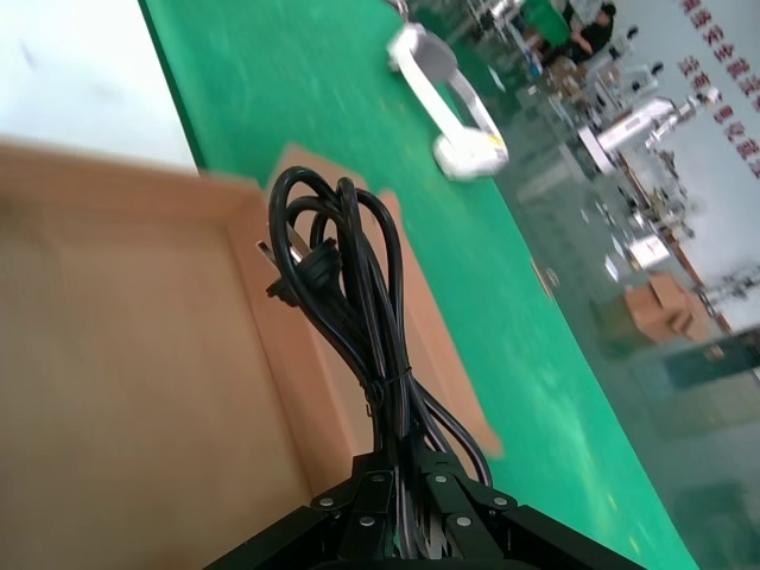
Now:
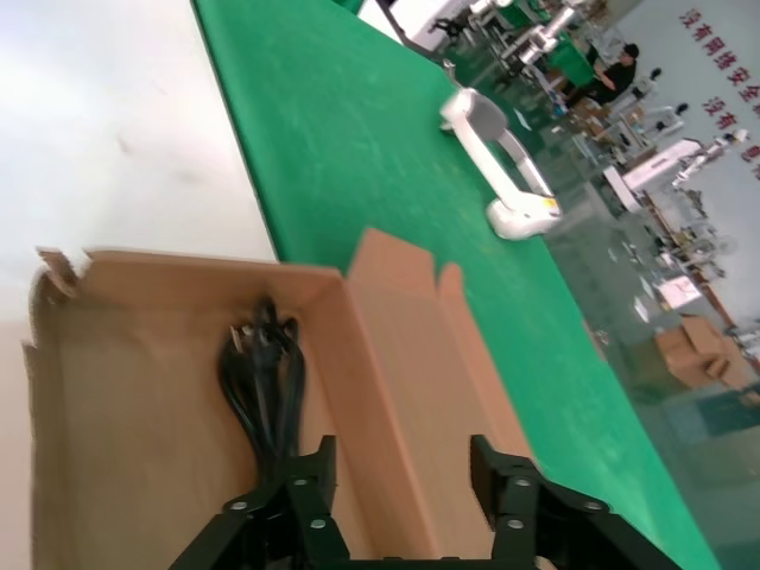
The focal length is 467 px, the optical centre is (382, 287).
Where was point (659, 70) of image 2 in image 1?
[636, 29]
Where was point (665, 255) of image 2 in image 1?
[638, 216]
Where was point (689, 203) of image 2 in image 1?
[662, 164]
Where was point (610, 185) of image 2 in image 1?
[585, 146]
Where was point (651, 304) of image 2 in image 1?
[622, 264]
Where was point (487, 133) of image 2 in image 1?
[436, 73]
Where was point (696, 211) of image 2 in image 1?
[668, 173]
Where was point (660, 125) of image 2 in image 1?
[636, 85]
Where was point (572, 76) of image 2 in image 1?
[549, 35]
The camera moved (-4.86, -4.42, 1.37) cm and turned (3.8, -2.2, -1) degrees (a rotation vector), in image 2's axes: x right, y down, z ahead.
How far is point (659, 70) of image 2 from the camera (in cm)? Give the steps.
Same point in image 1: (636, 29)
Lens distortion: small
Corrected for the turn = (636, 29) rotated by (-3.8, 2.2, 1) degrees = (655, 68)
Disparity in x = 655 - 659 = -4 px, too small to triangulate
Depth by eye ≈ 572.1 cm
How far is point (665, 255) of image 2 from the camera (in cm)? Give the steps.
Same point in image 1: (638, 216)
Lens distortion: small
Corrected for the turn = (638, 216) rotated by (-3.8, 2.2, 1) degrees = (661, 251)
Disparity in x = 661 - 665 = -4 px, too small to triangulate
Depth by eye ≈ 535.7 cm
